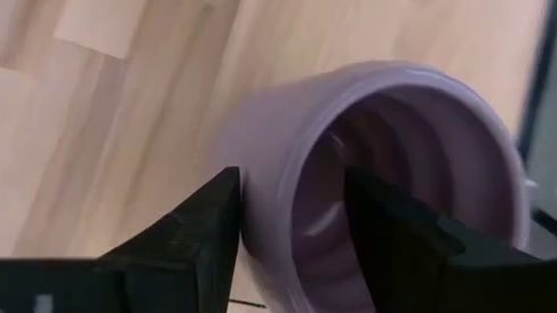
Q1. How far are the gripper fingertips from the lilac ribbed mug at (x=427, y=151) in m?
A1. approx. 0.054 meters

